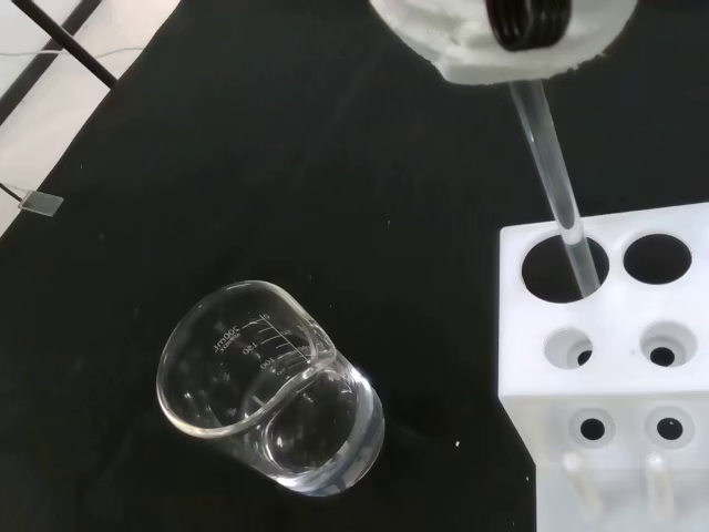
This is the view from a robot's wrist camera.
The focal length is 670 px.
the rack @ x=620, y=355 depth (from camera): 223mm
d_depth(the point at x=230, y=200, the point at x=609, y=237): 224mm
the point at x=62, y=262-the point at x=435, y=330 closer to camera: the point at x=435, y=330
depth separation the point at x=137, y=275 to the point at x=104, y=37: 1742mm
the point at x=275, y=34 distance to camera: 552mm
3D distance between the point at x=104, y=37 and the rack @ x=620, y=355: 2311mm
